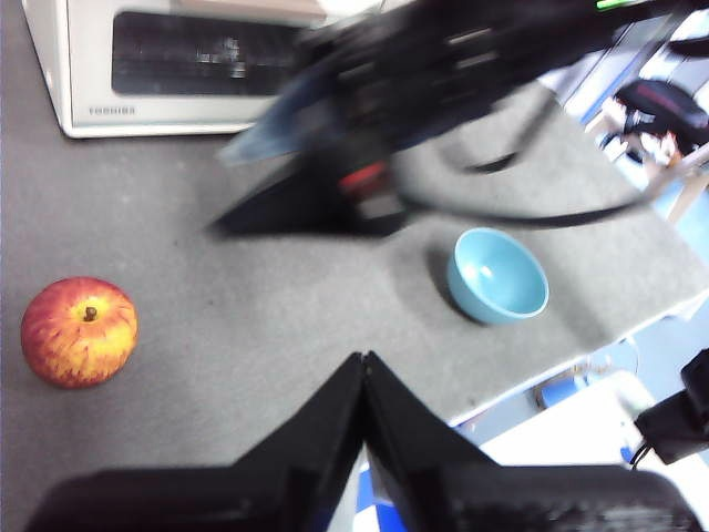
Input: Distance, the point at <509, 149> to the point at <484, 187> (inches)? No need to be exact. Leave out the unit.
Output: 5
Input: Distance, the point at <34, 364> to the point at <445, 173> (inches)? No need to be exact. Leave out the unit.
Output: 22
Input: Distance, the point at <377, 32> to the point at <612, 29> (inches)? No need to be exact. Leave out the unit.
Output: 4
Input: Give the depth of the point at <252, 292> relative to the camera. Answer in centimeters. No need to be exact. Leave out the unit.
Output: 49
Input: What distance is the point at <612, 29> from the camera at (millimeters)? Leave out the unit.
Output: 238
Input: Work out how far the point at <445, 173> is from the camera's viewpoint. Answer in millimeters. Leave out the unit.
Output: 730
